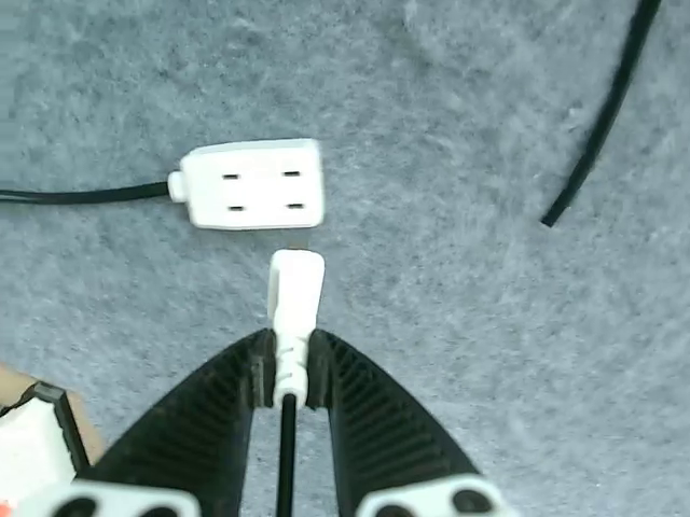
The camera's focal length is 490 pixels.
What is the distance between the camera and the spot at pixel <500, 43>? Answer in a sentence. The z-distance from the camera to the spot at pixel <500, 43> is 183 mm.
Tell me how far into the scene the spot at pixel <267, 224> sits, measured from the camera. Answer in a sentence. The spot at pixel <267, 224> appears at a camera distance of 199 mm.
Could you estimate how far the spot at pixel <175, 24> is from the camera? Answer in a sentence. The distance between the lens and the spot at pixel <175, 24> is 191 mm.
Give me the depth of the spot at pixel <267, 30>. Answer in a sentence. The spot at pixel <267, 30> has a depth from the camera of 190 mm.
